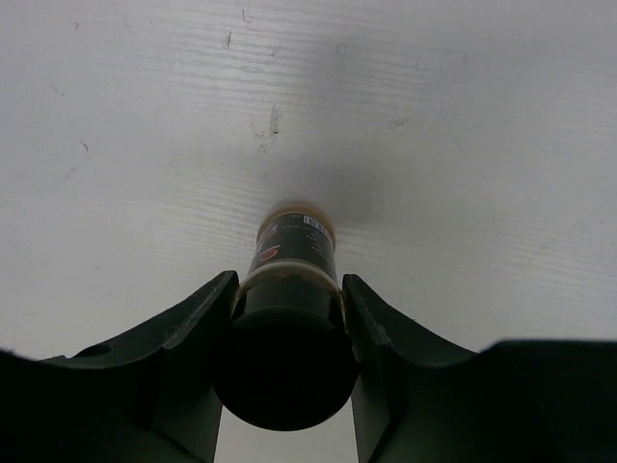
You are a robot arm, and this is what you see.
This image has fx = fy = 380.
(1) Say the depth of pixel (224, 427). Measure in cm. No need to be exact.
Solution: around 26 cm
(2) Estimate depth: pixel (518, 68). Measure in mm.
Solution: around 173 mm
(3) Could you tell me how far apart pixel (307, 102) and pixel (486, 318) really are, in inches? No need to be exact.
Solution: around 6 in
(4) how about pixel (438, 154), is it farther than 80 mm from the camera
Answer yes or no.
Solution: yes
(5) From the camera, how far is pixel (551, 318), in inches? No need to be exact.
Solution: around 9 in
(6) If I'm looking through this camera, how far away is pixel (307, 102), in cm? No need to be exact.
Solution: around 18 cm
